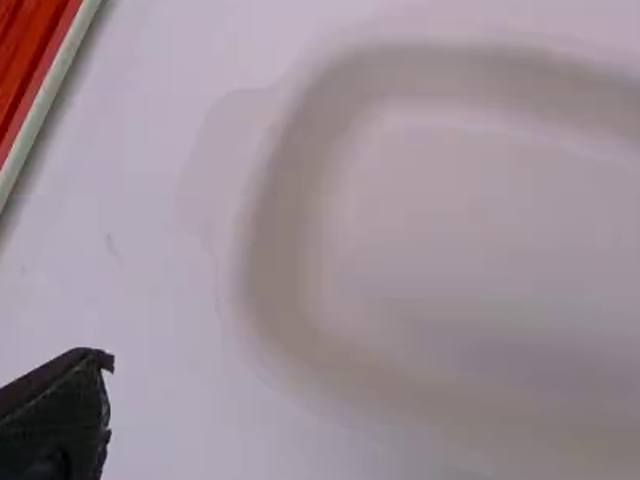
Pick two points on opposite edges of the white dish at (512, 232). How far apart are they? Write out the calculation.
Real span ≈ 15.5 cm
Edges: (481, 470), (580, 51)
Apparent span = √((580 - 481)² + (470 - 51)²) = 431 px
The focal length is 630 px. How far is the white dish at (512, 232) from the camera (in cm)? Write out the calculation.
Depth = focal length · real span / apparent span = 630 · 15.5 / 431 = 22.7 cm
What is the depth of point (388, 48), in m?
0.24
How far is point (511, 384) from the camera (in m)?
0.23
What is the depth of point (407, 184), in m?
0.26
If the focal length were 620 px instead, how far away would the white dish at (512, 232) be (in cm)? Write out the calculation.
Depth = focal length · real span / apparent span = 620 · 15.5 / 431 = 22.3 cm
